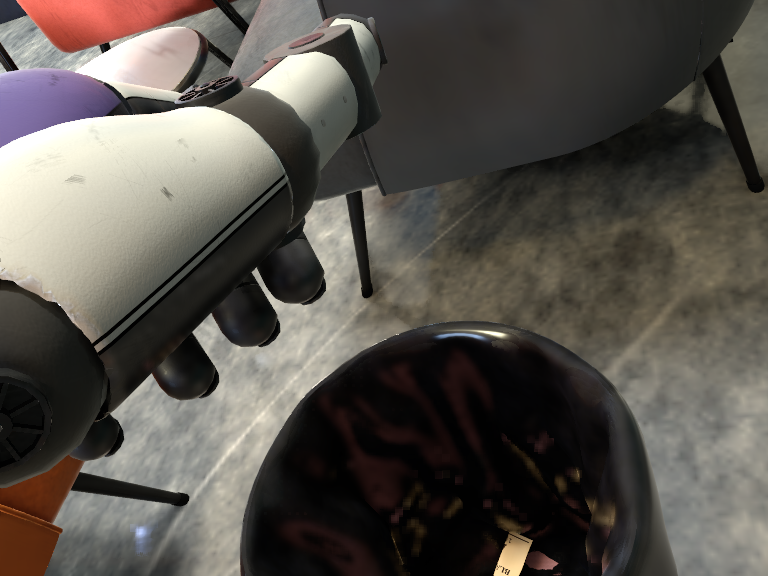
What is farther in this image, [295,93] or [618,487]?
[618,487]

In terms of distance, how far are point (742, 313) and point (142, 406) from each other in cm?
83.8

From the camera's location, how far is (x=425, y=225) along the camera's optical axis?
3.703ft

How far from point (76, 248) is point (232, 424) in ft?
3.041

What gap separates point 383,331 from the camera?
1.017 metres

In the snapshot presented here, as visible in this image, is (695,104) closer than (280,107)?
No

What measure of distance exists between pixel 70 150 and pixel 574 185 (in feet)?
3.222

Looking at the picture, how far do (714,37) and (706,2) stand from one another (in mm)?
56

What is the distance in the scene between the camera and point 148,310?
0.441 feet

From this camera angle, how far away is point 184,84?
3.860ft

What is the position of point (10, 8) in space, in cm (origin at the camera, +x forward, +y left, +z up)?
(299.6, 152.4, 114.0)

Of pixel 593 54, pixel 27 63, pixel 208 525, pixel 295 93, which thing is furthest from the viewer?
pixel 27 63

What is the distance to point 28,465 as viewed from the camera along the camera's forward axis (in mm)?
121

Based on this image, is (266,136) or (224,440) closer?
(266,136)

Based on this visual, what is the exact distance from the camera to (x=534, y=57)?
2.188 ft

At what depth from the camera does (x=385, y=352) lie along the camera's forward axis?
0.581 meters

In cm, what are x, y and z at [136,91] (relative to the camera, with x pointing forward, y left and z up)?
(22.4, 7.6, 6.0)

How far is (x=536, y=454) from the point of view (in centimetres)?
63.4

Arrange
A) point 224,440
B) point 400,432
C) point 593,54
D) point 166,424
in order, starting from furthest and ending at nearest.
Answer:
point 166,424
point 224,440
point 593,54
point 400,432

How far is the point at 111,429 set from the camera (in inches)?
11.19

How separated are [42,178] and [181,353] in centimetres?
18.0

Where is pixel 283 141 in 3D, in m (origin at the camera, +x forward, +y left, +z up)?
(0.172, 0.024, 0.034)

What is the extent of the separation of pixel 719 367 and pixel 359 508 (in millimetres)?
427
